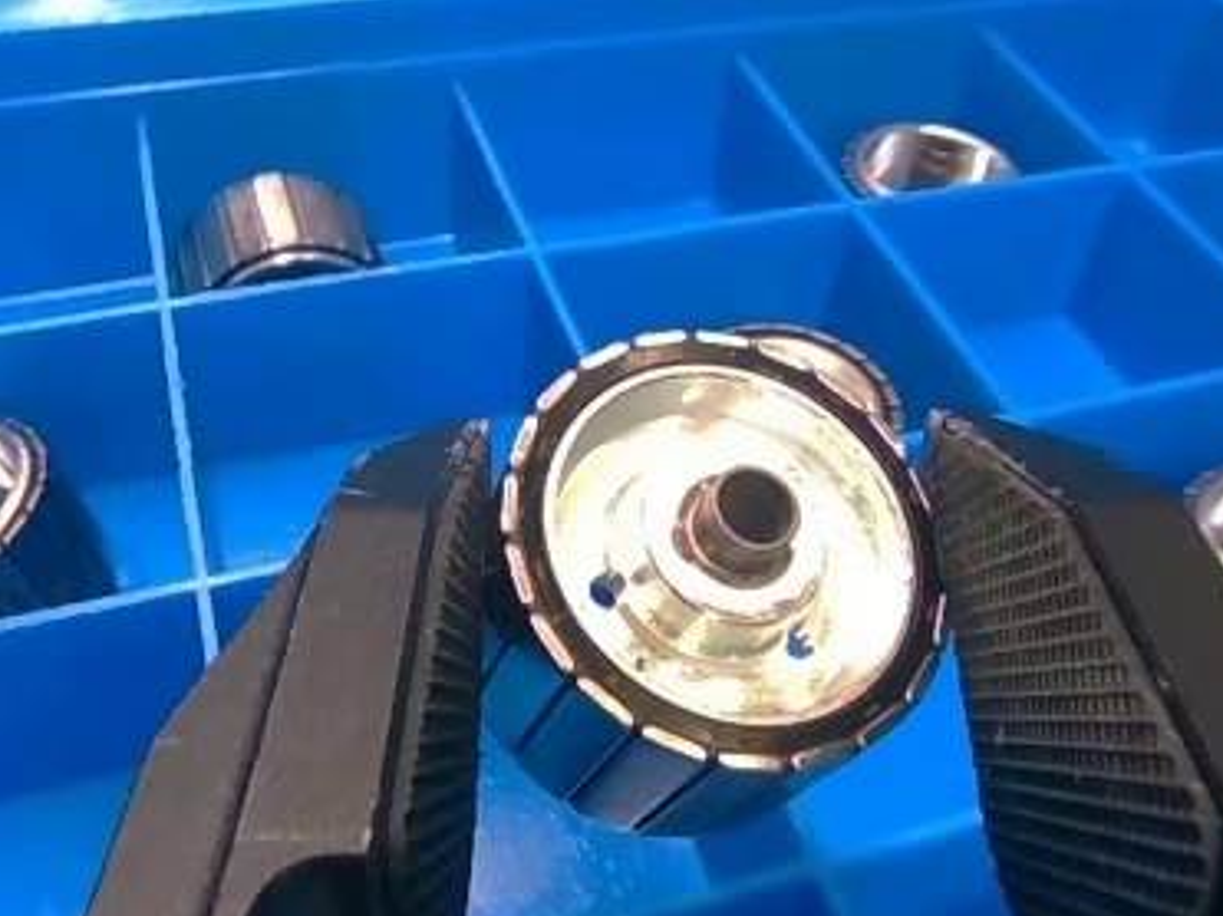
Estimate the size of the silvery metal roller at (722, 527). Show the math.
True span: about 3.6 cm
Opposite edges: (703, 828), (734, 339)
Apparent span = sqrt((734 - 703)^2 + (828 - 339)^2) = 490 px
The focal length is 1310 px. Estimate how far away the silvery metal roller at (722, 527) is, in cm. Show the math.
Distance = focal length * true span / apparent span = 1310 * 3.6 / 490 = 9.6 cm
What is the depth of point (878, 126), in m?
0.244
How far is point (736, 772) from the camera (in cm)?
8.6
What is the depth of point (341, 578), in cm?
7.3
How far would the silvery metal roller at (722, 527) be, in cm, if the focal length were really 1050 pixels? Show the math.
Distance = focal length * true span / apparent span = 1050 * 3.6 / 490 = 7.7 cm
